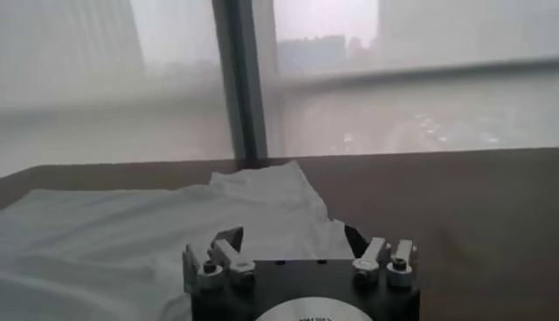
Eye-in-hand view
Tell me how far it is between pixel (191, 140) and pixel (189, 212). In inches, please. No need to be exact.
19 in
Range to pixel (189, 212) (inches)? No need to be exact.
18 in
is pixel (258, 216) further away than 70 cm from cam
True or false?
false
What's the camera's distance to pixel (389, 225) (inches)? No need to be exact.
15 in
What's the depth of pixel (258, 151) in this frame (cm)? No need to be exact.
85 cm
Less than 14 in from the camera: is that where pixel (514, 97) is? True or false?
false
